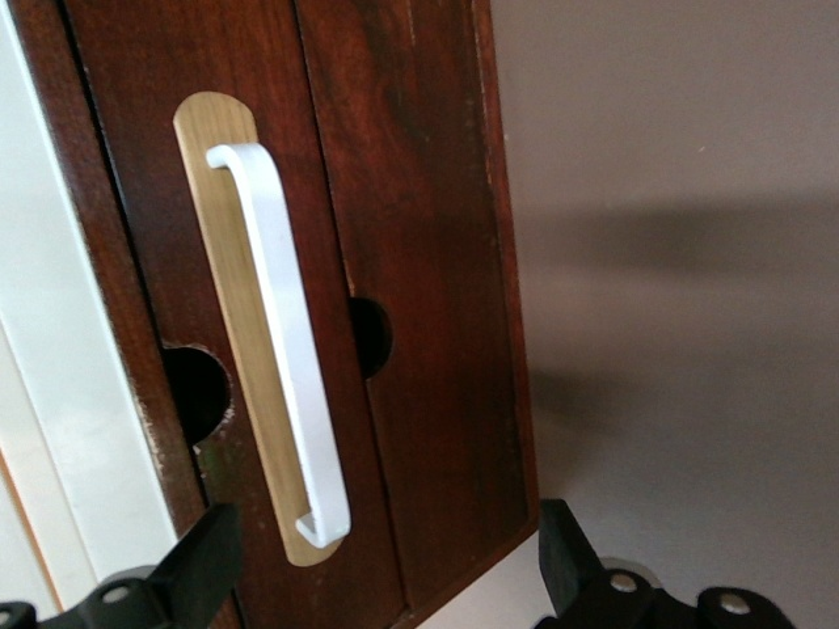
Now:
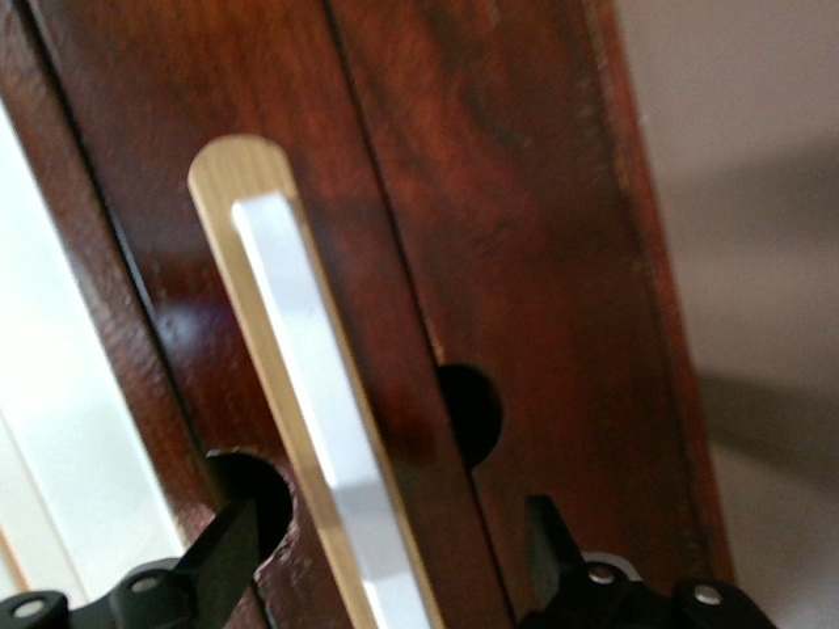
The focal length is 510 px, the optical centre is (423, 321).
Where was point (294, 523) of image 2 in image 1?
[231, 410]
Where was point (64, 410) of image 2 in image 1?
[46, 297]
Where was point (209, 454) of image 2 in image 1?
[167, 346]
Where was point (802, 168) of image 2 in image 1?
[597, 186]
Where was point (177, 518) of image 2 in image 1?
[137, 397]
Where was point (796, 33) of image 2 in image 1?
[598, 102]
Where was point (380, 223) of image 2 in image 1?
[318, 181]
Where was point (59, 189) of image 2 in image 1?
[60, 107]
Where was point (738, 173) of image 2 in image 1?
[562, 184]
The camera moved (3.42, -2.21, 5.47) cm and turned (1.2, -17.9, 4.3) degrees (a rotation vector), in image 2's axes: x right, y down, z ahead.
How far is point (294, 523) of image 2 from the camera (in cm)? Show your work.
Match in image 1: (231, 410)
Lens distortion: small
Corrected for the turn = (231, 410) rotated by (-1.2, 17.9, -4.3) degrees = (405, 423)
Disparity in x = 405 - 294 = 111 px
Pixels from centre = 405 - 423 = -18 px
Depth = (focal length * move right - pixels from centre * move ahead) / disparity = (510 * 3.42 - (-18) * 5.47) / 111 = (1744.2 - (-98.46)) / 111 = 1842.66 / 111 = 16.6 cm
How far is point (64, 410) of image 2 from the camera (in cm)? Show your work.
Match in image 1: (46, 297)
Lens distortion: small
Corrected for the turn = (46, 297) rotated by (-1.2, 17.9, -4.3) degrees = (251, 329)
Disparity in x = 251 - 64 = 187 px
Pixels from centre = 251 - 423 = -172 px
Depth = (focal length * move right - pixels from centre * move ahead) / disparity = (510 * 3.42 - (-172) * 5.47) / 187 = (1744.2 - (-940.84)) / 187 = 2685.04 / 187 = 14.4 cm
